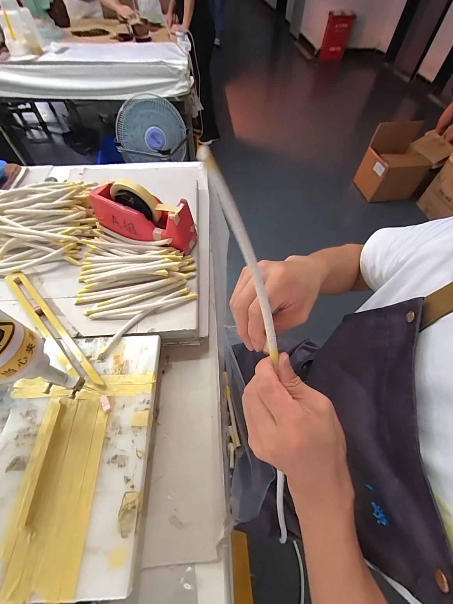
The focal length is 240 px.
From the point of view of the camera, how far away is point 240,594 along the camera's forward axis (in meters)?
0.78

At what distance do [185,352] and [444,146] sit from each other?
6.996ft

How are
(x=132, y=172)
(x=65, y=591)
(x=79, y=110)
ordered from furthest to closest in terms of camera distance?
(x=79, y=110) → (x=132, y=172) → (x=65, y=591)

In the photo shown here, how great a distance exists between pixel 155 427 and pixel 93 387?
11.6 cm

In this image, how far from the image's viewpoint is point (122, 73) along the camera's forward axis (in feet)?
4.42

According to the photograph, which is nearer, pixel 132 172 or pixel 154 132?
pixel 132 172

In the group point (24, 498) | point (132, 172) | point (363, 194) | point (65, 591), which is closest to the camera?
point (65, 591)

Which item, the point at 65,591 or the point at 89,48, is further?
the point at 89,48

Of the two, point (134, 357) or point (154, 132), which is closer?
point (134, 357)

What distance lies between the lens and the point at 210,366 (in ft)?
1.47

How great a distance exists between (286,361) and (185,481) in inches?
10.19

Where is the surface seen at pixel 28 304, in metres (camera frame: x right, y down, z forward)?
(-0.355, 0.005, 0.436)

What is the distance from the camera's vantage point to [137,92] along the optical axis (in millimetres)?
1398

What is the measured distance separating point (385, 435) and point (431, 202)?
2.19 metres

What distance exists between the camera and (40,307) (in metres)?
0.43

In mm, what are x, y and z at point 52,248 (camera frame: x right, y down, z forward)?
(-350, -108, 492)

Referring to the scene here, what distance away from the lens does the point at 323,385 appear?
0.34 metres

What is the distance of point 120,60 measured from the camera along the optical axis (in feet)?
4.40

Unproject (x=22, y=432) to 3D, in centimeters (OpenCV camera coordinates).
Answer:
(-27.9, 17.9, 33.3)

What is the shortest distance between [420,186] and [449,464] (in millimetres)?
2174

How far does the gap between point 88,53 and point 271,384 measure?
204.0cm

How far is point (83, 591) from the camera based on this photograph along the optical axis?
10.12 inches

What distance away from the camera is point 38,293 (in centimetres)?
45.2
